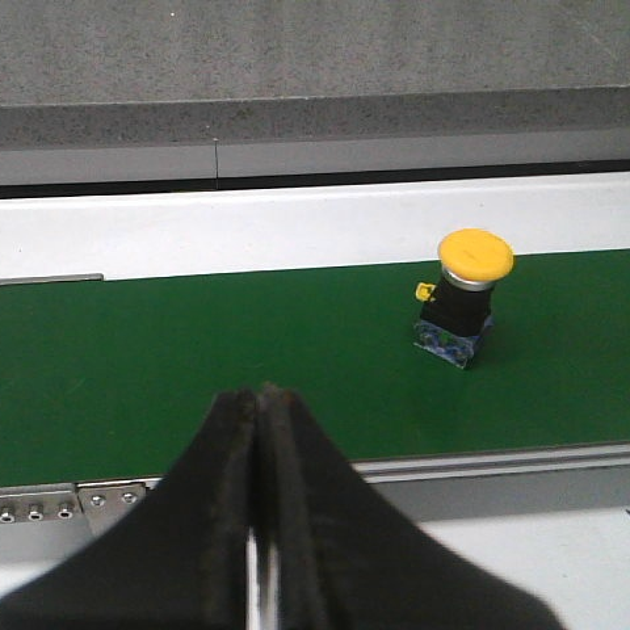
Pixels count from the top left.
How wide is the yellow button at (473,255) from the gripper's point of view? 3.7 centimeters, roughly.
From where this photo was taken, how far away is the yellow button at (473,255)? The yellow button at (473,255) sits about 34.1 centimeters away.
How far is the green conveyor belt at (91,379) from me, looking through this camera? Roughly 36.9 centimeters.
